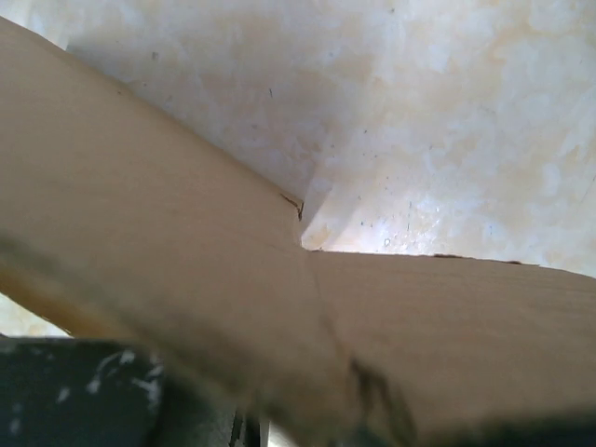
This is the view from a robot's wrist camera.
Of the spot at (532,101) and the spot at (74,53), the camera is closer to the spot at (532,101).
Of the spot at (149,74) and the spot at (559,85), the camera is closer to the spot at (559,85).
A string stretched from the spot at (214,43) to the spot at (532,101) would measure 25.2 cm.
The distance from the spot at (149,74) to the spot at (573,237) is 37.4 cm.
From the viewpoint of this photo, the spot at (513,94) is 27.2 cm away.
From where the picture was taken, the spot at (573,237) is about 28.7 cm away.
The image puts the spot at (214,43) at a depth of 29.6 cm.
